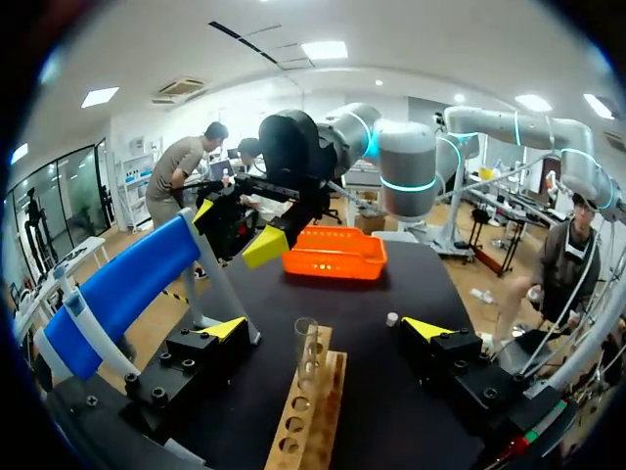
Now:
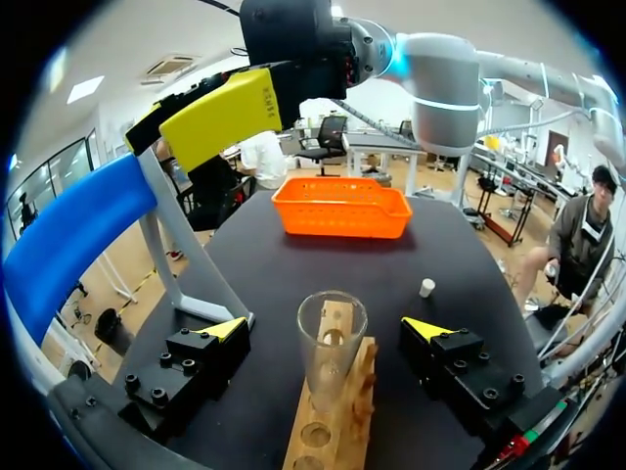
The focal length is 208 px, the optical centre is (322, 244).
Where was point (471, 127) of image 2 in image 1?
[429, 199]
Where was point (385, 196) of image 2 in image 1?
[367, 244]
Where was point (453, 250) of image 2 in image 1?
[422, 288]
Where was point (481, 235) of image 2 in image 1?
[471, 267]
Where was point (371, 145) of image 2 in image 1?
[365, 184]
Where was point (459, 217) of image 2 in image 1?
[433, 259]
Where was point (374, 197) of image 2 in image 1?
[356, 245]
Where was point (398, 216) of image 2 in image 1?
[375, 263]
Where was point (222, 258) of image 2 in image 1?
[233, 289]
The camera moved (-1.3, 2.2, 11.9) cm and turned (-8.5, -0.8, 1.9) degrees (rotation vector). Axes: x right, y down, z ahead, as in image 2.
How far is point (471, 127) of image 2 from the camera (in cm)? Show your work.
In image 1: (429, 199)
Lens distortion: too large to triangulate
Depth ≈ 18.4 cm
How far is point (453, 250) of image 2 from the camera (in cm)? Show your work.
In image 1: (422, 288)
Lens distortion: too large to triangulate
Depth ≈ 40.4 cm
